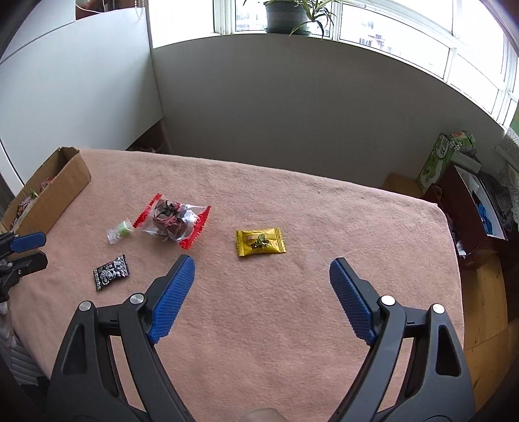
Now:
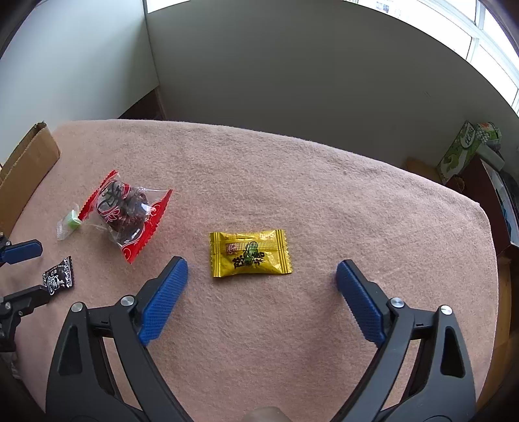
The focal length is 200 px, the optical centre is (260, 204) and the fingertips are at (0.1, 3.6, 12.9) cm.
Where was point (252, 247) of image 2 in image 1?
[262, 237]
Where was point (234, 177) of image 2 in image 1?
[246, 198]
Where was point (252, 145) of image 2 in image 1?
[256, 177]
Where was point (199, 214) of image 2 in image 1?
[226, 221]
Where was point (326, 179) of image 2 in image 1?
[305, 197]
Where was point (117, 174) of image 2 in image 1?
[163, 196]
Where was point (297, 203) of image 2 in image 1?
[287, 212]
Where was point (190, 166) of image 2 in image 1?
[216, 191]
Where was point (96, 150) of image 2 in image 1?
[131, 177]
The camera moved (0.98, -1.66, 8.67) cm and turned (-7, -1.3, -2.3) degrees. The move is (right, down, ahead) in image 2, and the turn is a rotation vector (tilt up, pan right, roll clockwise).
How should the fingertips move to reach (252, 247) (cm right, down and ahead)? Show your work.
In image 1: (262, 237)
Lens distortion: small
Without the rotation = (262, 237) rotated by (7, 1.3, 2.3) degrees = (266, 212)
Disparity in y = 212 - 247 = -35 px
Pixels from centre = 212 - 204 = 8 px
Depth = (focal length · move down - pixels from centre · move ahead) / disparity = (200 · (-1.66) - 8 · 8.67) / (-35) = (-332 - 69.36) / (-35) = -401.36 / (-35) = 11.5 cm
Right of the camera = (x - centre x) · depth / focal length = (252 - 260) · 11.5 / 200 = -0.5 cm
Down from the camera = (y - centre y) · depth / focal length = (247 - 204) · 11.5 / 200 = 2.5 cm
Offset = (right, down, depth) - fingertips = (-0.5, 2.5, 11.5) - (0.1, 3.6, 12.9) = (-0.6, -1.1, -1.4) cm
Between the fingers? maybe
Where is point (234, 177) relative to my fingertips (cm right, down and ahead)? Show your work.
In image 1: (246, 198)
Lens distortion: small
Without the rotation = (246, 198) rotated by (7, 1.3, 2.3) degrees = (251, 173)
Disparity in x = 251 - 234 = 17 px
Pixels from centre = 251 - 260 = -9 px
Depth = (focal length · move right - pixels from centre · move ahead) / disparity = (200 · 0.98 - (-9) · 8.67) / 17 = (196 - (-78.03)) / 17 = 274.03 / 17 = 16.1 cm
Right of the camera = (x - centre x) · depth / focal length = (234 - 260) · 16.1 / 200 = -2.1 cm
Down from the camera = (y - centre y) · depth / focal length = (177 - 204) · 16.1 / 200 = -2.2 cm
Offset = (right, down, depth) - fingertips = (-2.1, -2.2, 16.1) - (0.1, 3.6, 12.9) = (-2.2, -5.8, 3.2) cm
Between the fingers? no
